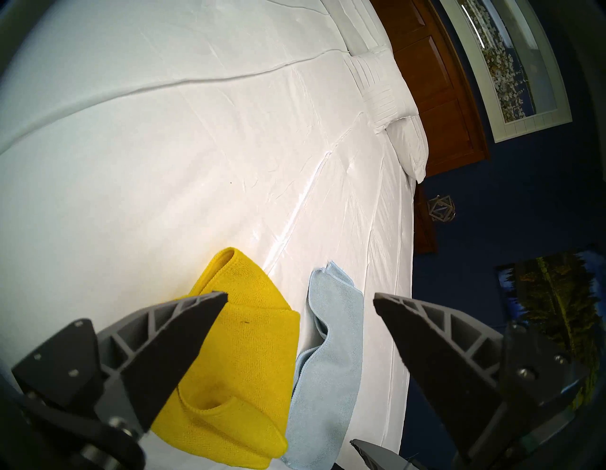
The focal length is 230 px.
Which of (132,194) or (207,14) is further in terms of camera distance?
(207,14)

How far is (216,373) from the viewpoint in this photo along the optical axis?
0.510 ft

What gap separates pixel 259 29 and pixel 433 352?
58.1cm

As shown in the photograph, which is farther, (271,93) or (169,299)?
(271,93)

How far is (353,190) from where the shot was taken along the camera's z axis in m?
0.606

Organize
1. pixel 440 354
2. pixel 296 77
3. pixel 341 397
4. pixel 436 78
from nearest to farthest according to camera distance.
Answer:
pixel 440 354
pixel 341 397
pixel 296 77
pixel 436 78

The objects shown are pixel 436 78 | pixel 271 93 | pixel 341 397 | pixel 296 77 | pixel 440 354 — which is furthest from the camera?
pixel 436 78

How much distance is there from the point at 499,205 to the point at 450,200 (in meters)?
0.393

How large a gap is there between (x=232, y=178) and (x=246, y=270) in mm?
102

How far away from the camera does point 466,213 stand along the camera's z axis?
5.964ft

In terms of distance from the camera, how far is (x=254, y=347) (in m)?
0.188

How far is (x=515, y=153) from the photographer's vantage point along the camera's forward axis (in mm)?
1487

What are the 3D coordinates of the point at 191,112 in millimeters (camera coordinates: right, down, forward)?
(-109, -121, 214)

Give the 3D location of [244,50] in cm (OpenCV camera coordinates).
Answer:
(-9.3, -30.1, 34.1)

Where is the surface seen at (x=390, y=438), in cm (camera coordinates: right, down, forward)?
(20.6, 47.0, 44.7)

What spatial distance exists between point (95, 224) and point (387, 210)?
33.05 inches

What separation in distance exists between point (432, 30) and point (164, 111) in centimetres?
188.3

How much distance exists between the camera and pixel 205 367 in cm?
15.0

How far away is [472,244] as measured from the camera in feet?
5.481

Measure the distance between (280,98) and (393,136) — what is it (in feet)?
3.252

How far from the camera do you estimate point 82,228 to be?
0.122 meters

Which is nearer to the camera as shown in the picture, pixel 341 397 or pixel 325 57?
pixel 341 397

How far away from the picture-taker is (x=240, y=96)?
0.981 feet
